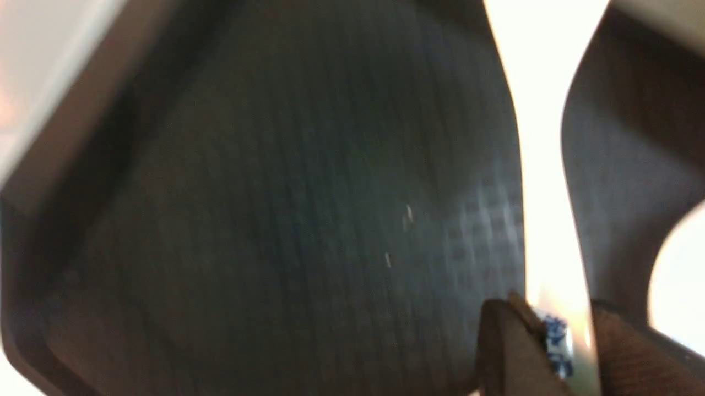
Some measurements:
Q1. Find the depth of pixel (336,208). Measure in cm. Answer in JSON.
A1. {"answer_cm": 26.7}

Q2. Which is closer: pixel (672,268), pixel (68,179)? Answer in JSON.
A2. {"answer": "pixel (672,268)"}

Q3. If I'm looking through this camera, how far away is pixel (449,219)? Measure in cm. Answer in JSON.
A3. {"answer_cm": 25.9}

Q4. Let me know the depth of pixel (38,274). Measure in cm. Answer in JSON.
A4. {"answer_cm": 27.7}

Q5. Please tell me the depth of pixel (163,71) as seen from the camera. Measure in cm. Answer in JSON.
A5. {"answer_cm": 27.1}

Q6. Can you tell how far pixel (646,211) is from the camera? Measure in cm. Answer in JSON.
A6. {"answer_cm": 24.6}

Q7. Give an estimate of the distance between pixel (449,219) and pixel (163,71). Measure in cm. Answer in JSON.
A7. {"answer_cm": 17.2}

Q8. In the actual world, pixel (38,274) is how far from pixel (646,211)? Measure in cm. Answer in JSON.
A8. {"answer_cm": 32.1}

